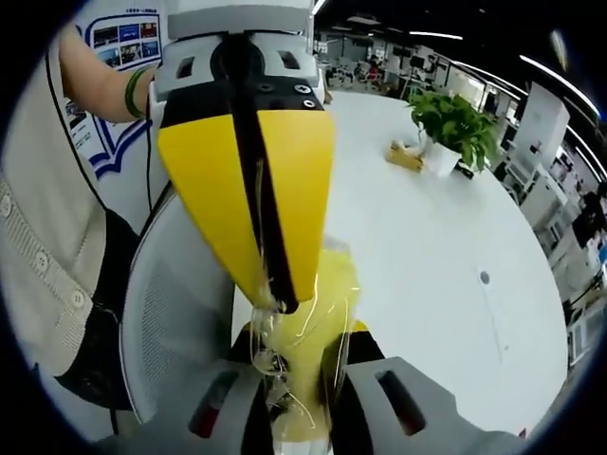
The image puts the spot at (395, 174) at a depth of 0.61 m.
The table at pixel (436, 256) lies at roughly 0.40 m from the camera.
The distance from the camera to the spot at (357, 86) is 4.65 m.
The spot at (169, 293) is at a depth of 0.25 m.
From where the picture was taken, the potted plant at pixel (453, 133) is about 0.44 m away.
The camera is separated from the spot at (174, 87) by 0.05 m.
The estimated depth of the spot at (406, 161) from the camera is 0.61 m.
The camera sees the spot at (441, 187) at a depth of 0.58 m.
